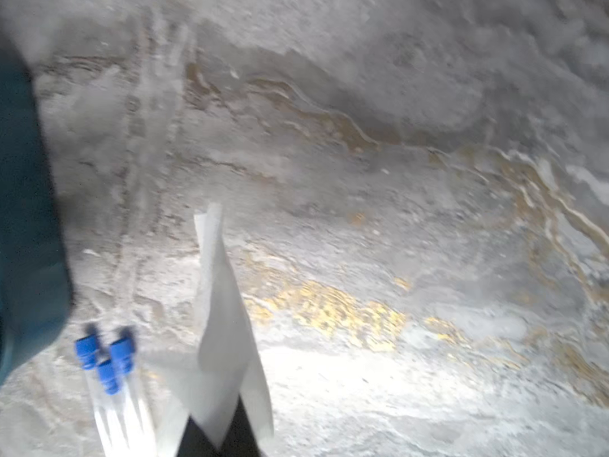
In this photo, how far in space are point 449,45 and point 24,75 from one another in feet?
0.924

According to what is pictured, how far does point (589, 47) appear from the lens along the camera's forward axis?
194 millimetres

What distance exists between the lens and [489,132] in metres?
0.204

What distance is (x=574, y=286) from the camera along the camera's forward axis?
0.680 ft

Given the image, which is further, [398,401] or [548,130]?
[398,401]

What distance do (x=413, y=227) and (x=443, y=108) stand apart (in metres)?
0.057

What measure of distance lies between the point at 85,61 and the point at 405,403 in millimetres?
288

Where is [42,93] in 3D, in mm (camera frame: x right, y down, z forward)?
(-200, -97, 250)

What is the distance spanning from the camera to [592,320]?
0.681 ft

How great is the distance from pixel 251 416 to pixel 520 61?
0.632 feet

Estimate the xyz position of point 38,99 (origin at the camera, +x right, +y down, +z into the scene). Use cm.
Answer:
(-20.5, -9.2, 25.1)

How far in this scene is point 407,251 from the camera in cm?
21.8

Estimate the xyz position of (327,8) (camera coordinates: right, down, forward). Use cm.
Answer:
(1.1, -11.3, 20.9)

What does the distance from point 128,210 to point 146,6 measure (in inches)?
5.09

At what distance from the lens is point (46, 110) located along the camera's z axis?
0.251 m

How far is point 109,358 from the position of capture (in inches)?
10.24

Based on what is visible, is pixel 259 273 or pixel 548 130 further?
pixel 259 273

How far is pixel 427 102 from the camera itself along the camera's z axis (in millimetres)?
207

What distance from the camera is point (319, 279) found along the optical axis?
0.748ft

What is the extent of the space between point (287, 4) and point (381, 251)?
14.0cm
